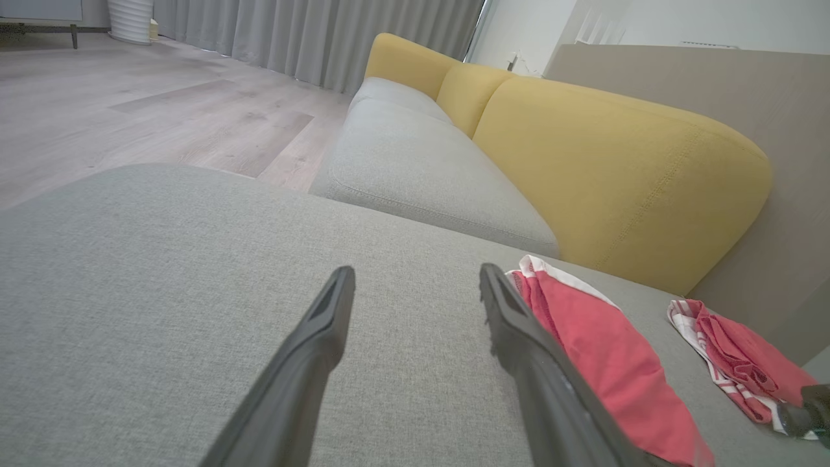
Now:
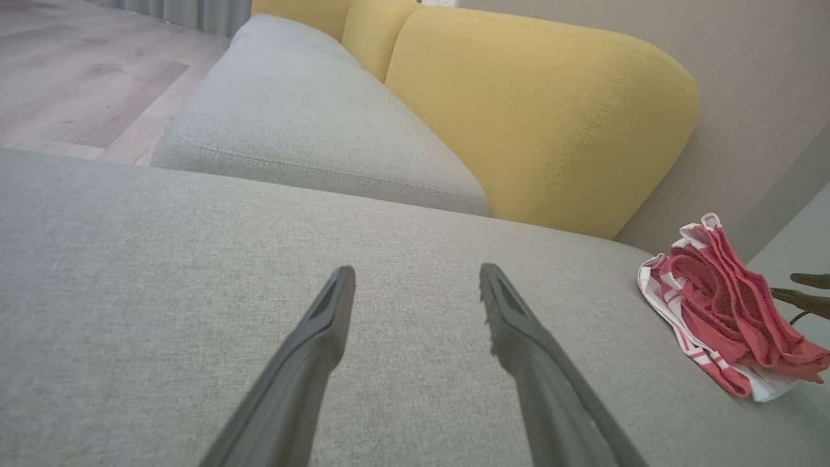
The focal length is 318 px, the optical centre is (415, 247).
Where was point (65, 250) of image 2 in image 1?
[312, 239]
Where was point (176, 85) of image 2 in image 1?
[304, 132]
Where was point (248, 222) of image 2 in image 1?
[394, 238]
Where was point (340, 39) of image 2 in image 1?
[435, 99]
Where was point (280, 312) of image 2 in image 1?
[420, 288]
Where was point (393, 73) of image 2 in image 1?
[482, 132]
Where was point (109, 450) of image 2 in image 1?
[355, 328]
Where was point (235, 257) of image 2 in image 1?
[393, 256]
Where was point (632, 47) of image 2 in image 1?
[699, 126]
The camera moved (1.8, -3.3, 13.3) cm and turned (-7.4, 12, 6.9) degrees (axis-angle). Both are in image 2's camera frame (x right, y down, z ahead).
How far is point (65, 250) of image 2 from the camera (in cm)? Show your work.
Same point in image 1: (312, 239)
Lens distortion: too large to triangulate
Depth ~ 16.6 cm
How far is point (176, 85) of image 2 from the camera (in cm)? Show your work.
Same point in image 1: (304, 132)
Lens distortion: too large to triangulate
Depth ~ 146.3 cm
